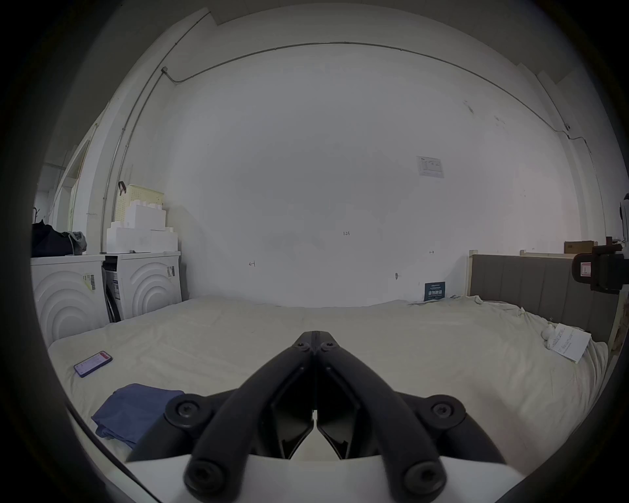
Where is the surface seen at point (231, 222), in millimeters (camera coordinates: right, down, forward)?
(-614, -217, 1263)

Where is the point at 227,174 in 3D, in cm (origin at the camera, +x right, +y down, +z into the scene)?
(-68.1, -60.2, 126.2)

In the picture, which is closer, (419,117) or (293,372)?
(293,372)

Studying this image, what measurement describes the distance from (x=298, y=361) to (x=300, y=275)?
1.150 metres

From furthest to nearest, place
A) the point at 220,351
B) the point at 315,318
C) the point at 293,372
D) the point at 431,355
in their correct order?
the point at 315,318 > the point at 220,351 > the point at 431,355 > the point at 293,372

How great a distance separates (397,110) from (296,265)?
4.895ft

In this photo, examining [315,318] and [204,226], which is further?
[204,226]

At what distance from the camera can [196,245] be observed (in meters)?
1.296

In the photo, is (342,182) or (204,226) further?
(204,226)

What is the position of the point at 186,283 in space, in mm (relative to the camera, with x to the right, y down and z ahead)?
(-1086, 261, 1309)

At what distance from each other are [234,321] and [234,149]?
1.271 meters

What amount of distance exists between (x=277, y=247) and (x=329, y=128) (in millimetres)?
969

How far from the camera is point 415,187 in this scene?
114.9cm

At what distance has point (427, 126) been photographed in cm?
112.0

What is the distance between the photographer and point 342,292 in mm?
1195

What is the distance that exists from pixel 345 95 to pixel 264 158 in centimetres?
87.4

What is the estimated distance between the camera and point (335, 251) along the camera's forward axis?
120.0 centimetres

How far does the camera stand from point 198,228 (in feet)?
4.236

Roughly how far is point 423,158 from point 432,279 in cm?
90.9

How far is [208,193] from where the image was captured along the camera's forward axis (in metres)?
1.280

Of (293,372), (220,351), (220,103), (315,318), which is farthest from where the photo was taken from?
(220,103)

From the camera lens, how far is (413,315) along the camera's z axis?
33.57 inches

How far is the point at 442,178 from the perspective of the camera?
1.127 meters
